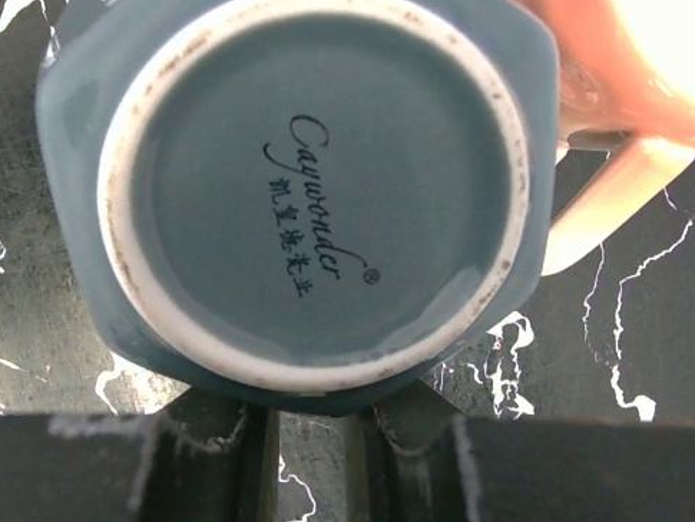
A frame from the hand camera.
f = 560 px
Prompt: Is the distance from the camera to pixel (586, 356) smaller than the distance from the camera to pixel (129, 96)? Return a boolean.
Response: False

Prompt: For the log: distance between pixel (465, 253) and pixel (129, 96) in meters?
Response: I get 0.049 m.

Prompt: How far back from the lens is pixel (274, 48) in meters?
Response: Pixel (274, 48) sits about 0.068 m away.

Prompt: I'm wondering how far pixel (476, 261) is from pixel (586, 356). (Unit: meters)
Response: About 0.155 m, straight-line.

Prompt: What's the z-distance of pixel (476, 261) from the camera in meters?
Response: Maybe 0.080 m.

Prompt: Tell me the distance from the viewpoint to pixel (465, 253). (Unit: meters)
Response: Roughly 0.080 m from the viewpoint.

